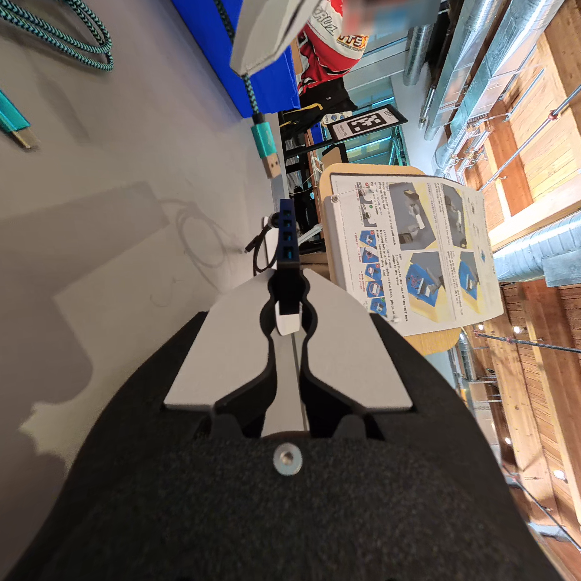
closer one (the spot at [554, 176], the spot at [139, 378]): the spot at [139, 378]
range to the spot at [300, 129]: 1.51 m
relative depth the spot at [532, 489] wrt the spot at [8, 369]: 3.93 m
proximity winner the spot at [307, 265] vs the spot at [15, 526]: the spot at [15, 526]
